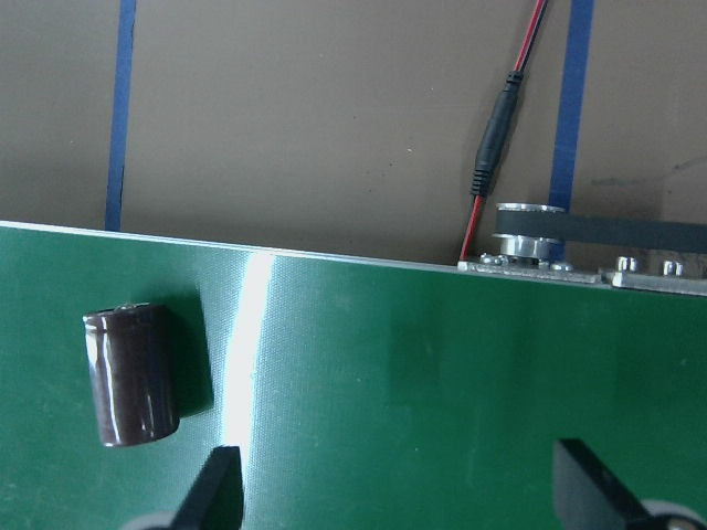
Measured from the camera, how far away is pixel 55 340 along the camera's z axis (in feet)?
0.778

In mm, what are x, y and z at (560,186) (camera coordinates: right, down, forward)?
(95, -36, 241)

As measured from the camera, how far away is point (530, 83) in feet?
0.794

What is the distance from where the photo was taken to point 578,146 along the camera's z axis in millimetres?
238

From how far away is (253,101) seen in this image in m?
0.275

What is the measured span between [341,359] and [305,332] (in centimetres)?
1.8

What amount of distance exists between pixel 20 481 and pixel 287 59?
248 millimetres

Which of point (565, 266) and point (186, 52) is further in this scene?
point (186, 52)

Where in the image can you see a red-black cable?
(485, 166)

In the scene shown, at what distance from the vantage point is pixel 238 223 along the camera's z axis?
0.280m

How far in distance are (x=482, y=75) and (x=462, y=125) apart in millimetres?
25

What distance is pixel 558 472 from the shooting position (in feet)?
0.468

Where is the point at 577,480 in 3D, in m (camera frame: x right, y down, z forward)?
(0.055, 0.056, 0.129)

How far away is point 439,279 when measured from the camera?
0.638ft

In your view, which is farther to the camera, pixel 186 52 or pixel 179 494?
pixel 186 52

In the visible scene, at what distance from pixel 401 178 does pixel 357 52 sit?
69mm

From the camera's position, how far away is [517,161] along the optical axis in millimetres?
245

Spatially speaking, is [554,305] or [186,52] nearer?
[554,305]
